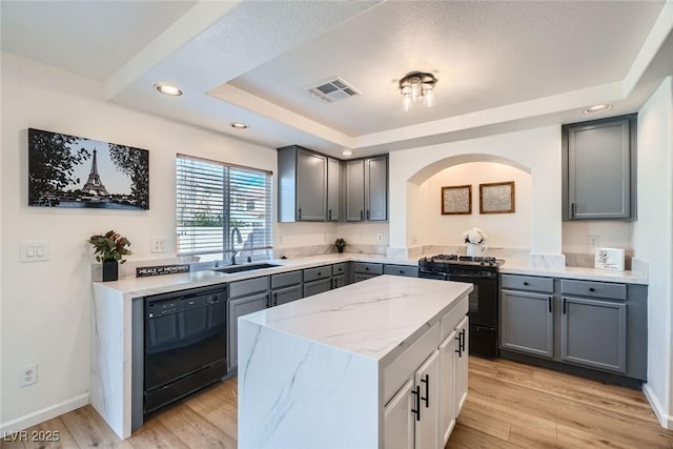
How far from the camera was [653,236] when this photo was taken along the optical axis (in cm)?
231

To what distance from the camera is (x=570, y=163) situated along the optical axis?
302 cm

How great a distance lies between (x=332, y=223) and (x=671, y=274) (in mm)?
3614

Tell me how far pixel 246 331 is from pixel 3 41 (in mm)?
2343

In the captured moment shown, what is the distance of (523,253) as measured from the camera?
12.3 ft

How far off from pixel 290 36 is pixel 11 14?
1545mm

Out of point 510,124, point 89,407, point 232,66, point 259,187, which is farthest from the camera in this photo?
point 259,187

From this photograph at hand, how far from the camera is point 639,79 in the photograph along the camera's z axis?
209cm

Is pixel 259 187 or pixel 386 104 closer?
pixel 386 104

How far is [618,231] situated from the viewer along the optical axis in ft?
9.89

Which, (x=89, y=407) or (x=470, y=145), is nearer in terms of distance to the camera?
(x=89, y=407)

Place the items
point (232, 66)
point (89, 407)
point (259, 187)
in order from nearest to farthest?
point (232, 66) → point (89, 407) → point (259, 187)

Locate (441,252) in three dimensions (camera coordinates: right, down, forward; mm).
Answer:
(1470, 399, 4336)

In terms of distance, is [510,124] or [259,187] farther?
[259,187]

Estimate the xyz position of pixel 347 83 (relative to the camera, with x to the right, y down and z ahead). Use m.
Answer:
(0.09, -1.12, 2.45)

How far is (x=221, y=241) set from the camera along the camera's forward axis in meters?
3.29

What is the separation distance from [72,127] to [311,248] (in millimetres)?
2870

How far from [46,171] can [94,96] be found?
2.24ft

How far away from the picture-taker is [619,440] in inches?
77.1

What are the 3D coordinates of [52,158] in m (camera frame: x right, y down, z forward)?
(-1.97, -0.46, 2.14)

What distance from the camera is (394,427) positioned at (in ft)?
3.76

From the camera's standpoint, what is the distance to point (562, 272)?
2.82 metres

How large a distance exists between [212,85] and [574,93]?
2912 millimetres
